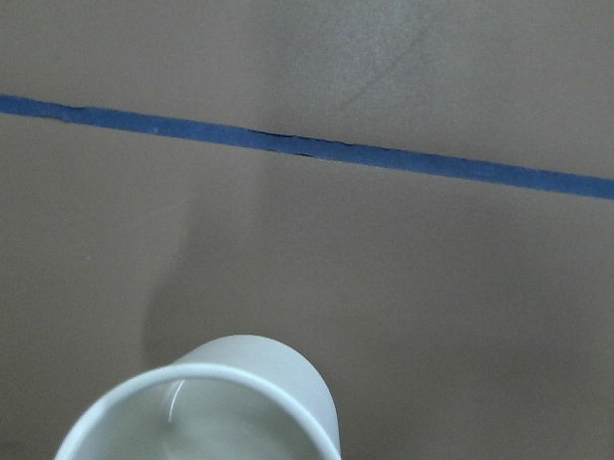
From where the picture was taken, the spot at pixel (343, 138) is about two hundred thirty-two millimetres away.
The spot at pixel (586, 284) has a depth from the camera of two hundred twenty-three millimetres.
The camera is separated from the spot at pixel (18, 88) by two hundred thirty-nine millimetres.
